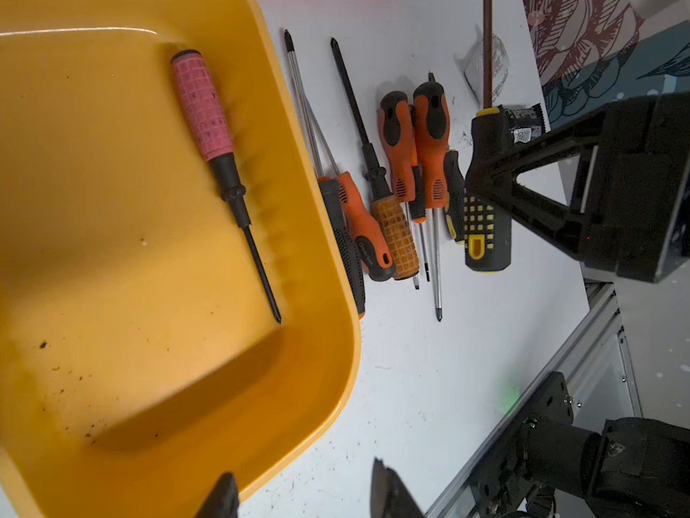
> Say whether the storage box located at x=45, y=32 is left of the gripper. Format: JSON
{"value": true}
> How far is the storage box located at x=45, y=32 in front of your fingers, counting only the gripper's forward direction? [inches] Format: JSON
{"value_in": 6.0}
